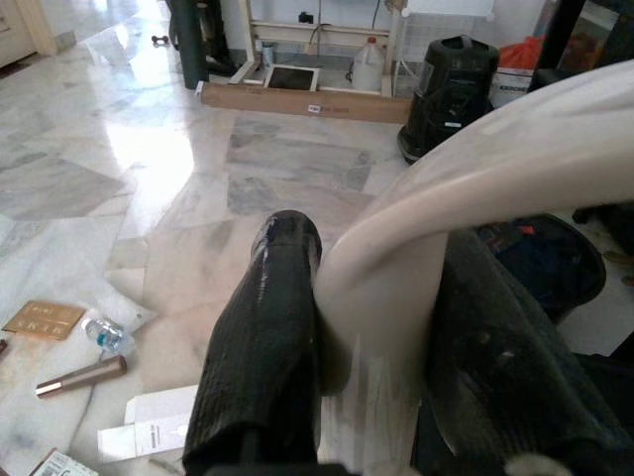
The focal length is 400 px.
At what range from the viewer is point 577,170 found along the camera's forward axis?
66mm

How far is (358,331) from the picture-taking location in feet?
0.211

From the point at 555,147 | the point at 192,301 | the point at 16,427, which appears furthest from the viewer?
the point at 192,301

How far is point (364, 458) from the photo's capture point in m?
0.083

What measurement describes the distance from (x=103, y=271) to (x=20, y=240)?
0.291m

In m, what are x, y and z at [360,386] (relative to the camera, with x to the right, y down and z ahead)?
(0.008, 0.027, 0.072)

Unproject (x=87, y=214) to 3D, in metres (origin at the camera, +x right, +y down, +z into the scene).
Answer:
(-0.681, -0.054, 1.196)

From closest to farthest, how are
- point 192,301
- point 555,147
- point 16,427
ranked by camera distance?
point 555,147, point 16,427, point 192,301

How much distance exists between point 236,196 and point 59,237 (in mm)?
505

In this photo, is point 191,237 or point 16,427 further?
point 191,237

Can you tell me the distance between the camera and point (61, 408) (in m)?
0.767

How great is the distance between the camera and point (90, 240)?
3.659 feet

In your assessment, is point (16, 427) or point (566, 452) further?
point (16, 427)

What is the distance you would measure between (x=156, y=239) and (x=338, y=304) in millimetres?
1156

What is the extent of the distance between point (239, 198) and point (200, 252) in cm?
25.5

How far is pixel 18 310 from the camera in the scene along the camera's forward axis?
932 mm

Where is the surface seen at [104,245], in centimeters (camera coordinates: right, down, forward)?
(-58.0, 3.5, 110.0)

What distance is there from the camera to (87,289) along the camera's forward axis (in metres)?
0.985

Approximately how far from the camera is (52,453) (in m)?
0.679

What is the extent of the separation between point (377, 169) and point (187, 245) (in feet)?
2.338

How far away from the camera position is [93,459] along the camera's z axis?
69.8 centimetres

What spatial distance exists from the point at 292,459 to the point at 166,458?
2.509 ft
